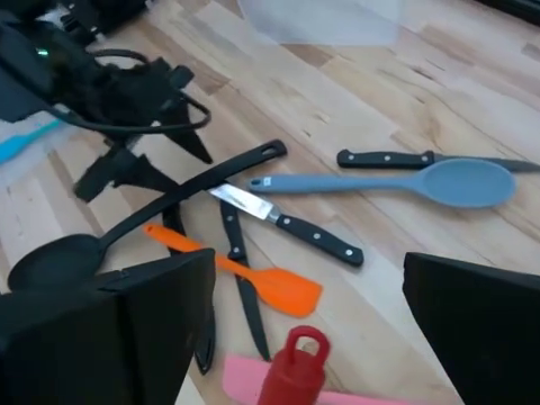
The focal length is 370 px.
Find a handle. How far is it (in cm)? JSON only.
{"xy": [305, 231], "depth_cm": 38.0}
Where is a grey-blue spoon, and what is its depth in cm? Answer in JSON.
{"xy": [462, 183], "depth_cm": 36.4}
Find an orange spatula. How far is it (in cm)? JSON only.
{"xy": [290, 293], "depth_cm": 36.4}
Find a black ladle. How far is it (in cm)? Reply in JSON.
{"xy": [63, 263], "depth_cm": 42.8}
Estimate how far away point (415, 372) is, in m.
0.313
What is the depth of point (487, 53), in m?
0.453
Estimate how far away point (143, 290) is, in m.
0.066
